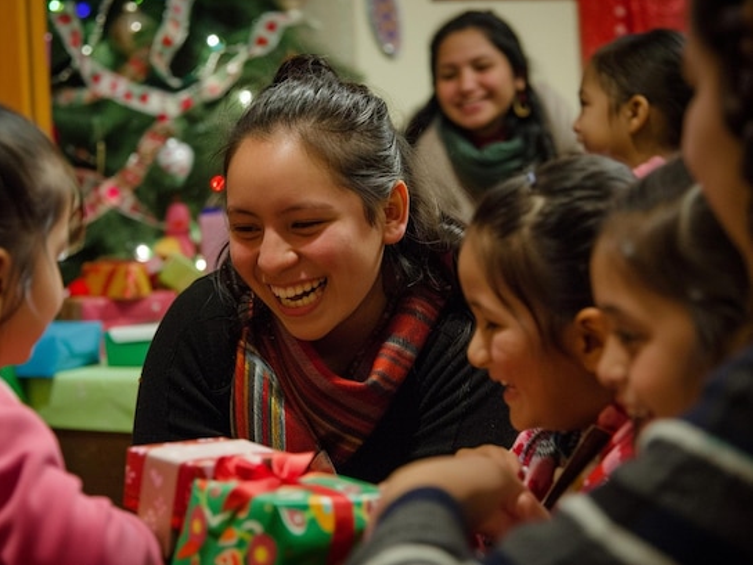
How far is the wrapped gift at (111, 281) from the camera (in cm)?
345.1
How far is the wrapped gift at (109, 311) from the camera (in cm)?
339.1
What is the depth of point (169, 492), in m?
1.07
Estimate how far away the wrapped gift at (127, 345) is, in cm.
312.5
